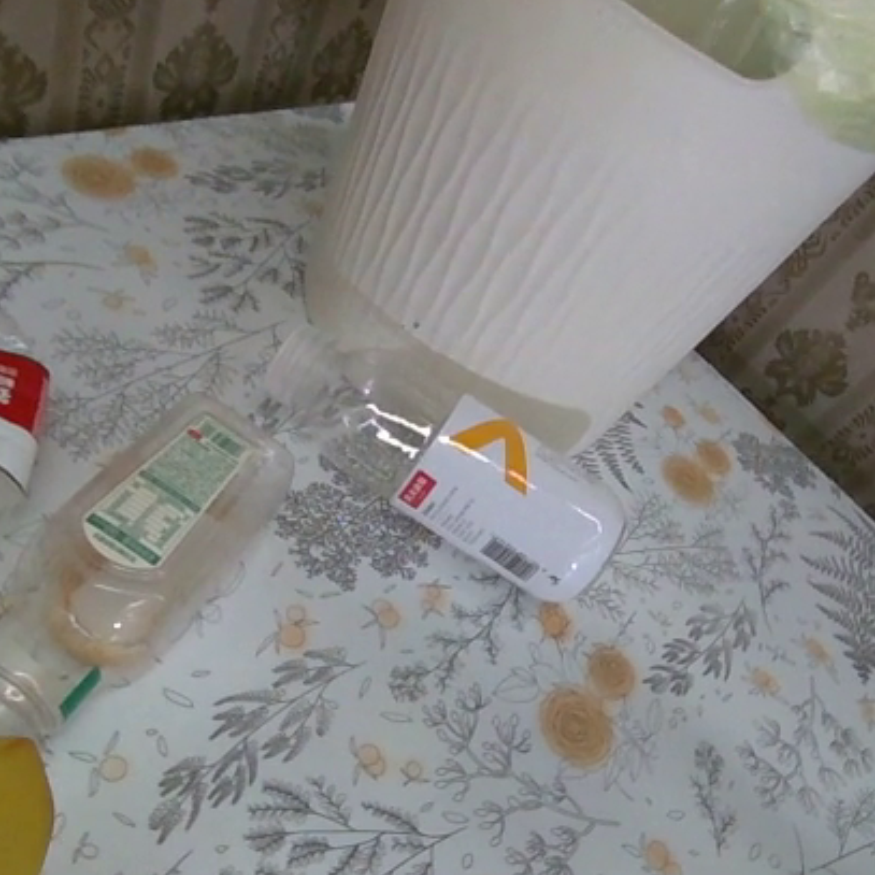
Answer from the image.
Someone wants to drag the orange chevron to the green-and-white label. Do they drag it right or left in the picture?
a. left b. right
Answer: a
For grasp planning: is the width of the green-and-white label less than 5.1 cm?
a. Yes b. No
Answer: a
